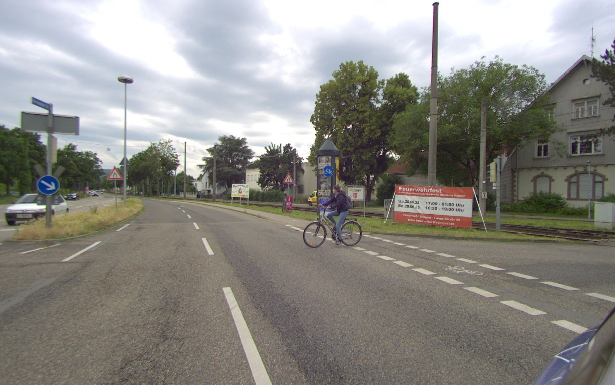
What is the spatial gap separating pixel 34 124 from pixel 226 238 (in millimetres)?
7036

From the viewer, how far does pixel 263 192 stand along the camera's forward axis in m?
68.2

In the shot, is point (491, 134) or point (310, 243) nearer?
point (310, 243)

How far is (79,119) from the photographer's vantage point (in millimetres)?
10910

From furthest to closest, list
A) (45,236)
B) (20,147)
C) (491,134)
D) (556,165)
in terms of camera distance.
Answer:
1. (20,147)
2. (556,165)
3. (491,134)
4. (45,236)

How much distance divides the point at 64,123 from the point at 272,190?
5509 centimetres

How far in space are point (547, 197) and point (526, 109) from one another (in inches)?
344

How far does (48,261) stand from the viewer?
22.4ft

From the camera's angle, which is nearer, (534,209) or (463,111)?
(534,209)

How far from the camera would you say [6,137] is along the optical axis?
44.9m

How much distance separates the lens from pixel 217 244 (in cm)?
950

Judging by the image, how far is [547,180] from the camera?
3616 cm

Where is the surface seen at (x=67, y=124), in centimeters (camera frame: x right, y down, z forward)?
(-795, -217, 1078)

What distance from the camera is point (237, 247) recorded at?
8942 millimetres

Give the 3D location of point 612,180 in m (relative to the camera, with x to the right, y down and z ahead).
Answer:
(28.53, -1.08, 31.91)

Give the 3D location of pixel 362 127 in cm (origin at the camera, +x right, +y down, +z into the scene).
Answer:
(830, -950, 5098)

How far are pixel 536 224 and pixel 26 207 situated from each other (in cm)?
2688

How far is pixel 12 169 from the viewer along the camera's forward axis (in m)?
54.1

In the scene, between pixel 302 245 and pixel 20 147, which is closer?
pixel 302 245

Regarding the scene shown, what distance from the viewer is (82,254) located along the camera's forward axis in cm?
756

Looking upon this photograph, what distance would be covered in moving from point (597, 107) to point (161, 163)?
7100cm

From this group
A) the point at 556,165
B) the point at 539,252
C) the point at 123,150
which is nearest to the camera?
the point at 539,252

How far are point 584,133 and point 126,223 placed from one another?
40794 millimetres
